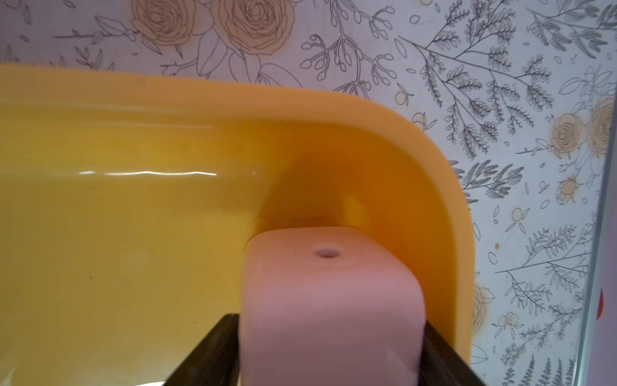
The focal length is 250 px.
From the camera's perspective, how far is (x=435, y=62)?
14.6 cm

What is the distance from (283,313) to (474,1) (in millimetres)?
191

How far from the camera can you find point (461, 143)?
15.8cm

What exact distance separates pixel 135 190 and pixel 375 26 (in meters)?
0.148

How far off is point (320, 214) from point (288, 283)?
0.073 meters

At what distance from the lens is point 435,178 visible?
0.075m

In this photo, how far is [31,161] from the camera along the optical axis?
113mm

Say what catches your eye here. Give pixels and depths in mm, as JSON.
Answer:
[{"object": "pale pink pencil sharpener", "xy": [329, 310], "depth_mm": 68}]

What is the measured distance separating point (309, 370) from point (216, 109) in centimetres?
6.7

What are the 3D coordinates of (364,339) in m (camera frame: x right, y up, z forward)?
(0.015, -0.037, 0.069)

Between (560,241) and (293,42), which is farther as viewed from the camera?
(560,241)

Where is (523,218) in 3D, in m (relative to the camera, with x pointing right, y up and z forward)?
(0.155, -0.017, 0.176)

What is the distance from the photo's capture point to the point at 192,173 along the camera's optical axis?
5.01 inches

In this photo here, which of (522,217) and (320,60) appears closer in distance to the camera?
(320,60)

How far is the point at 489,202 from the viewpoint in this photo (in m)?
0.168

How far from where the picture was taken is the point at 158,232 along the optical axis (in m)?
0.129

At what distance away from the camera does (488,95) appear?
15.6 centimetres

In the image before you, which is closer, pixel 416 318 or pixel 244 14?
pixel 416 318
